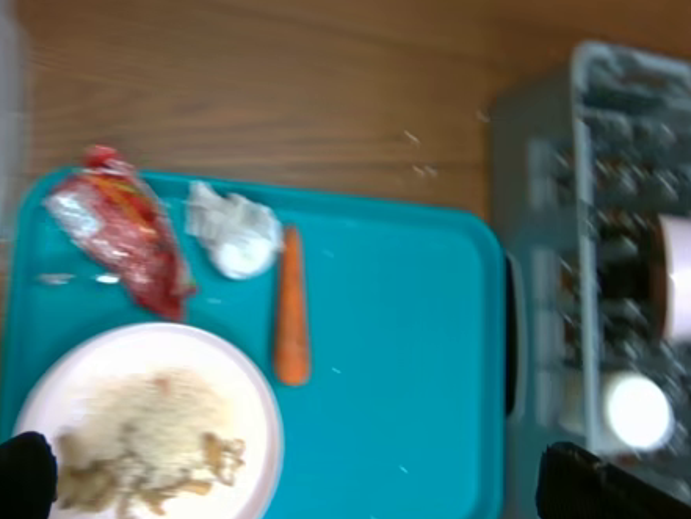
Would cropping away the right half of the photo leave the crinkled red snack wrapper in it? -> yes
If each half of the frame held a separate inventory, which half's inventory, right or left, would be missing the crinkled red snack wrapper? -> right
